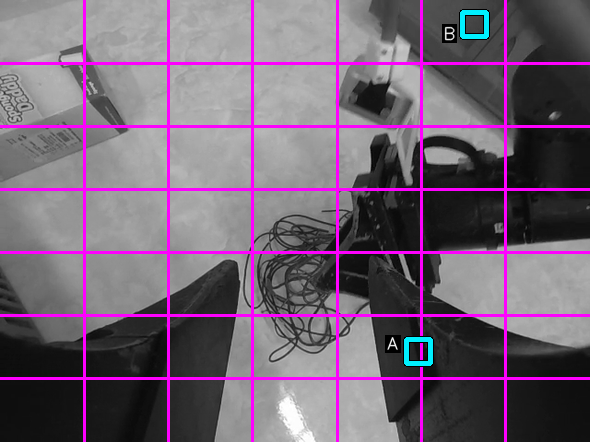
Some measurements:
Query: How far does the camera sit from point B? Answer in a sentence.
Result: Its depth is about 518 mm.
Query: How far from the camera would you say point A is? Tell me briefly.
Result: Roughly 84 mm from the viewpoint.
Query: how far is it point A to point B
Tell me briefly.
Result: roughly 584 mm
